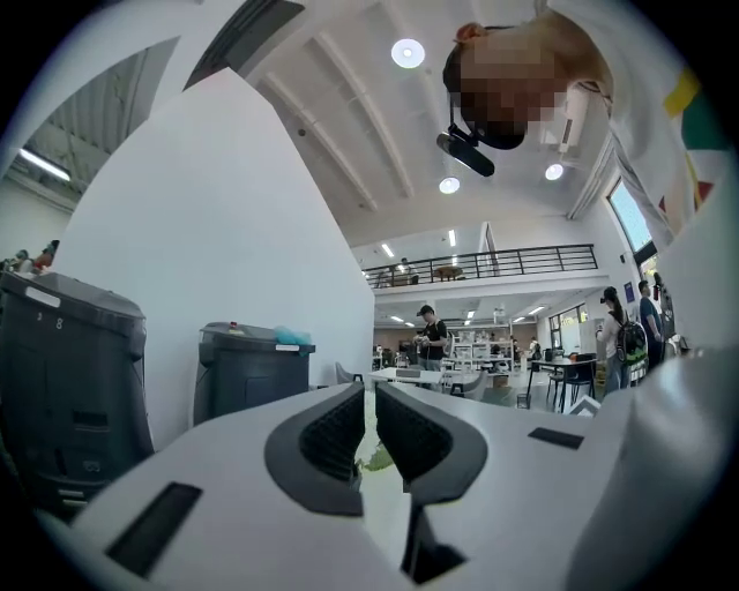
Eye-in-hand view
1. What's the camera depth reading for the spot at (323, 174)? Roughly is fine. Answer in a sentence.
The estimated depth of the spot at (323, 174) from the camera is 514cm.
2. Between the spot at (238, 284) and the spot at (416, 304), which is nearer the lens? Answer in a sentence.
Between the spot at (416, 304) and the spot at (238, 284), the lens is nearest to the spot at (238, 284).
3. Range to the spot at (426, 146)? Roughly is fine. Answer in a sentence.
The spot at (426, 146) appears at a camera distance of 414cm.
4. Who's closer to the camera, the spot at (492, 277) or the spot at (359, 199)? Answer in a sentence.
Looking at the spot at (492, 277) and the spot at (359, 199), the camera sits closer to the spot at (492, 277).
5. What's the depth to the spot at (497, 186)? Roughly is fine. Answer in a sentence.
The camera depth at the spot at (497, 186) is 487cm.
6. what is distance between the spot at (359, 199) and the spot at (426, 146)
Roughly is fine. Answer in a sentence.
The Euclidean distance from the spot at (359, 199) to the spot at (426, 146) measures 305cm.
